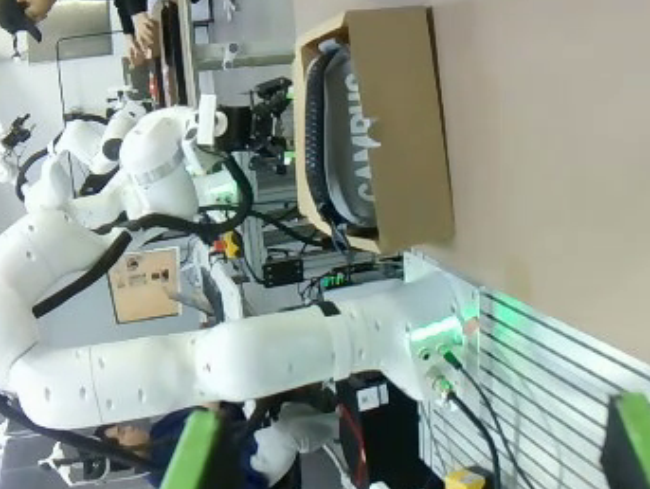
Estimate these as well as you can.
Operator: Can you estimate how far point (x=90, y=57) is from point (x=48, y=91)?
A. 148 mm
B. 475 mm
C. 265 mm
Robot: B.
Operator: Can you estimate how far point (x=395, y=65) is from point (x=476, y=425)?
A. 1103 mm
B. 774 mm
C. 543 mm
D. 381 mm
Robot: C.
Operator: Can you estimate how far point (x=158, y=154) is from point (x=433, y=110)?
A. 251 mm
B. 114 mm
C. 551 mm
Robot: C.
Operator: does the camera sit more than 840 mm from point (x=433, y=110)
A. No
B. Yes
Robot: A.
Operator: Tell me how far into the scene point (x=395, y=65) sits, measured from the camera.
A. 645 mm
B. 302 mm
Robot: A.
